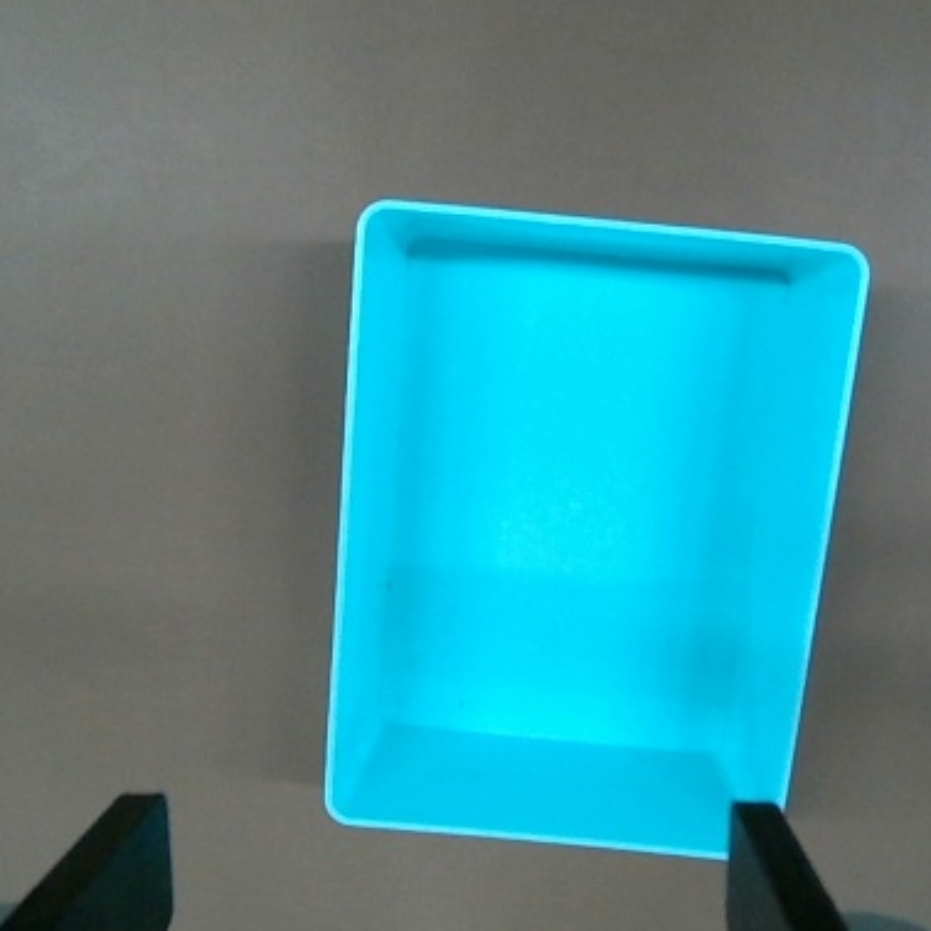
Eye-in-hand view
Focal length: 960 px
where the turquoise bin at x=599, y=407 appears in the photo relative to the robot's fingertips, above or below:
above
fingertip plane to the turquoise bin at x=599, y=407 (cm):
39.7
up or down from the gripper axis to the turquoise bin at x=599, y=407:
up
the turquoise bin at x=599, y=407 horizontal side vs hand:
right
